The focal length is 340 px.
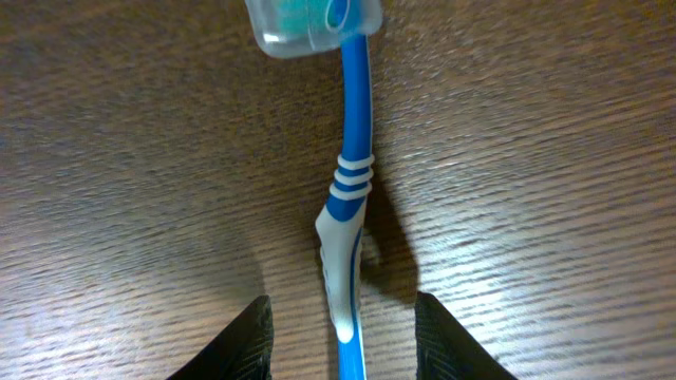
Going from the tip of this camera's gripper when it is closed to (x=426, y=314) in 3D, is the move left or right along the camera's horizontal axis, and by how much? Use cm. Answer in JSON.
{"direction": "right", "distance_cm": 2.2}

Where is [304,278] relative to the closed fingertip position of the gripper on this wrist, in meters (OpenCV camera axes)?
(-0.009, -0.009, 0.004)

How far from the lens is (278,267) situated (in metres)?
0.098

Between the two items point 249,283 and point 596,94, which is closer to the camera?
point 596,94

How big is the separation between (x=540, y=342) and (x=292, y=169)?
0.095m

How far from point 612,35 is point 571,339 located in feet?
0.291

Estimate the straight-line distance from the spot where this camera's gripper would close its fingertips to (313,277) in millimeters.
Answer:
12

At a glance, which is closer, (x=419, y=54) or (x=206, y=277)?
(x=419, y=54)

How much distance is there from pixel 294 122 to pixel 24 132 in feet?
0.220

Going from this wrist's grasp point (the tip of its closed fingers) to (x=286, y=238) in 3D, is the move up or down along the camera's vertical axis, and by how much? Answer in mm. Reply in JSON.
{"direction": "up", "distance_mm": 21}

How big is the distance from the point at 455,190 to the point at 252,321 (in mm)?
59

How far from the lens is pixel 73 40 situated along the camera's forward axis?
0.076 meters

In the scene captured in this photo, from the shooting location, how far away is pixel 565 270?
0.320 feet

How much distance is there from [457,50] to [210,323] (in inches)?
4.04

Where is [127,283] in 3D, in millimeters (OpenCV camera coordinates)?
(-61, 28, 100)

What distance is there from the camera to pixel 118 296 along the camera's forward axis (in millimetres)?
102

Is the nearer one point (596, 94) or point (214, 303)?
point (596, 94)

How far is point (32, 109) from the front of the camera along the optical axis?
8.2 cm

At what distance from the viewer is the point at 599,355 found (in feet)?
0.359

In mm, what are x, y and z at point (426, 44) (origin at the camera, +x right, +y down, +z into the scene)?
(20, -32, 76)

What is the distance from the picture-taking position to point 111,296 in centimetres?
10.2

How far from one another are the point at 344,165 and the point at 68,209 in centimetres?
7.6

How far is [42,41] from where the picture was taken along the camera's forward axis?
0.076 m

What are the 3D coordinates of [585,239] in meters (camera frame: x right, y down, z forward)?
(0.069, 0.014, 0.094)

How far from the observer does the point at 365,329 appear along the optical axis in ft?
0.348
